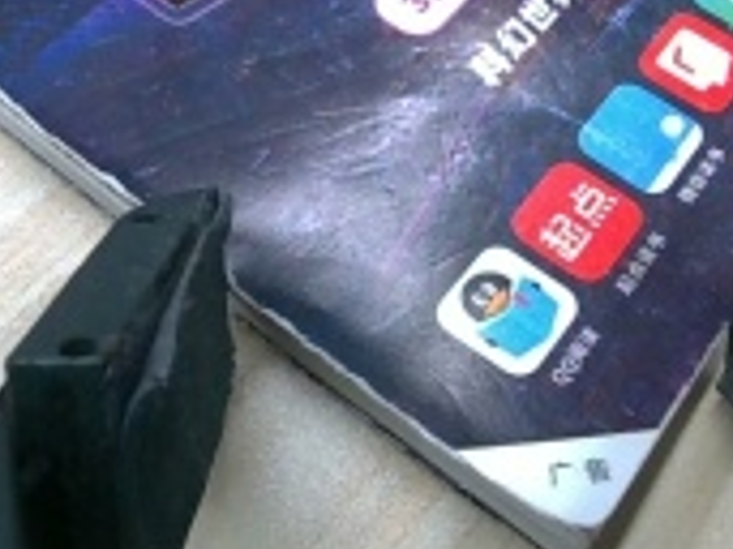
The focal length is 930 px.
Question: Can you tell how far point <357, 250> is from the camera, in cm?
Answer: 11.1 cm

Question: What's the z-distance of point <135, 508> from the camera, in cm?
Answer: 6.9 cm

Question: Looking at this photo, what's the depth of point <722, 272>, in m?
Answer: 0.096 m

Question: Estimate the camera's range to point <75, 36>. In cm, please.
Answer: 11.5 cm

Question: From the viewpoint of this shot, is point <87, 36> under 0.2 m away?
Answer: Yes

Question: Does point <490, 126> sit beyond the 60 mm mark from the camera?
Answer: Yes

